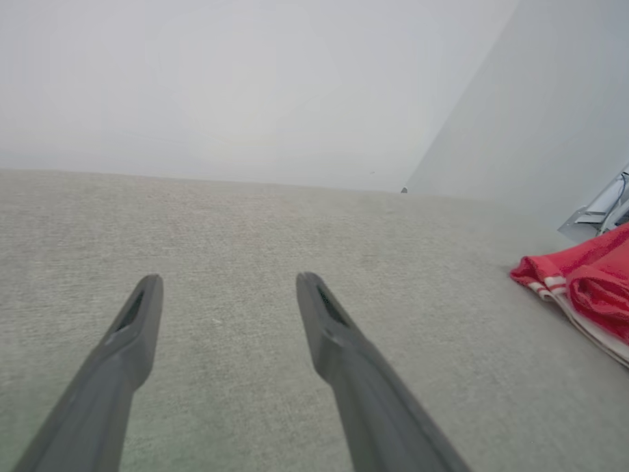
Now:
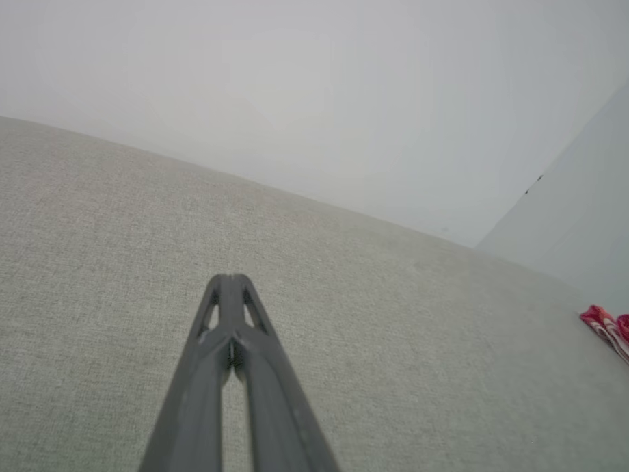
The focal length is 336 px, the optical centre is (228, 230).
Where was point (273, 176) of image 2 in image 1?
[162, 154]
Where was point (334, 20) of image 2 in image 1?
out of view
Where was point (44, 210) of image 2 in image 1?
out of view
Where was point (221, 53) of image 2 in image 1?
out of view
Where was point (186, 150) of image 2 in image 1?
[24, 144]
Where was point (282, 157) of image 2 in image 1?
[167, 128]
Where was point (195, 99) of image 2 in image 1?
[7, 67]
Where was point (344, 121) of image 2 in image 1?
[236, 63]
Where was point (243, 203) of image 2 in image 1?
[79, 237]
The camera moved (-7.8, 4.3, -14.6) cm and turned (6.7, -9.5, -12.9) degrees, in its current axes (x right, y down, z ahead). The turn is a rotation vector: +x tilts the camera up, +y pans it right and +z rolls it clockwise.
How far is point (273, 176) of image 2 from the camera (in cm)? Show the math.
Match in image 1: (162, 154)
Lens distortion: small
Without the rotation = (162, 154) rotated by (-6.7, 9.5, 12.9) degrees = (232, 189)
Disparity in x = 232 − 273 = -41 px
Pixels from centre = 232 − 228 = 4 px
Depth = (focal length × move right − pixels from centre × move ahead) ÷ disparity = (336 × (-7.8) − 4 × (-14.6)) ÷ (-41) = (-2620.8 − (-58.4)) ÷ (-41) = -2562.4 ÷ (-41) = 62.5 cm
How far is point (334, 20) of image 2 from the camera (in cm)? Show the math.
Match in image 1: out of view, so can't triangulate
Estimated depth ≈ 48.1 cm
